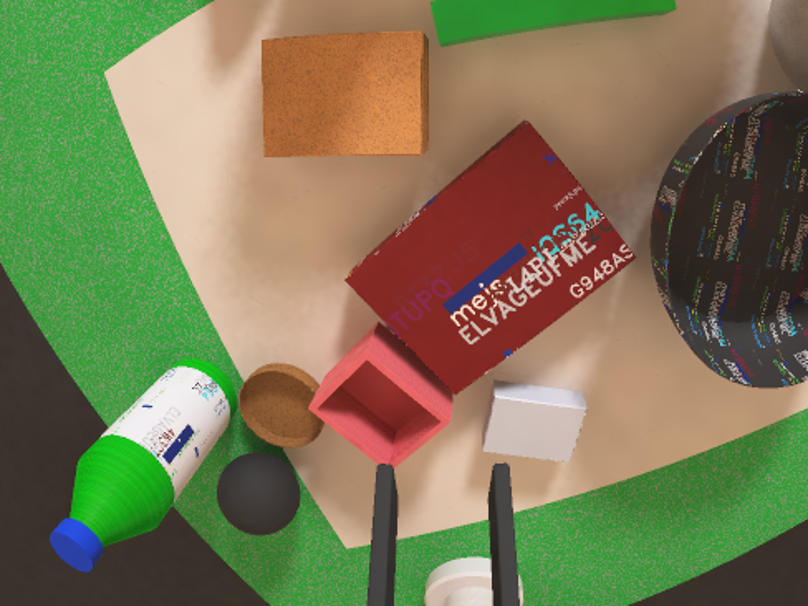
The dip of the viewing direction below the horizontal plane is 68°.
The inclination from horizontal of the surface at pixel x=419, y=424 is 89°.
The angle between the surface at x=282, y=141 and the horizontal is 0°.
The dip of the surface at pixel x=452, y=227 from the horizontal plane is 0°.
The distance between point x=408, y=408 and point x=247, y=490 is 0.13 m.
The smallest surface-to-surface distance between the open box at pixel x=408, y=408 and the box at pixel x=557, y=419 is 0.03 m.
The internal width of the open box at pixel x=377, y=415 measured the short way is 0.05 m.
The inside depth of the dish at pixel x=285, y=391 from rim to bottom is 0.01 m.
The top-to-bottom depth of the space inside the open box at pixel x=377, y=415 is 0.04 m.
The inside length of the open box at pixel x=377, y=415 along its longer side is 0.06 m.
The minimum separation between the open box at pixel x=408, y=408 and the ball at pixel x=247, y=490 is 0.07 m.
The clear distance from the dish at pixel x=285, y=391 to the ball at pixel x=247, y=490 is 0.01 m.
